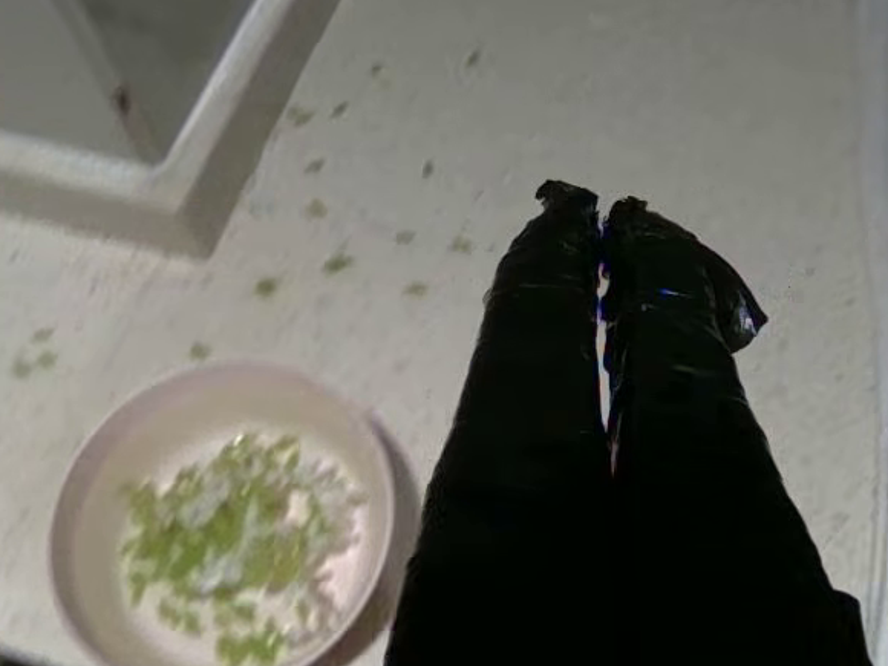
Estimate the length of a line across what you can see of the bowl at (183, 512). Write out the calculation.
Physical size ~ 12.5 cm
Opposite edges: (72, 468), (374, 589)
Size in the image = sqrt((374 - 72)**2 + (589 - 468)**2) = 325 px
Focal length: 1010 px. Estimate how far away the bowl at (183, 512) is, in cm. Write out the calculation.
Distance from the camera = focal length * physical size / size in the image = 1010 * 12.5 / 325 = 38.8 cm
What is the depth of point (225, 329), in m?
0.432
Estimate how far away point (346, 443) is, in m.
0.399
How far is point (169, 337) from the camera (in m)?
0.431
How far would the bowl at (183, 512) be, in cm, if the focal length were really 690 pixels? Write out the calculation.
Distance from the camera = focal length * physical size / size in the image = 690 * 12.5 / 325 = 26.5 cm
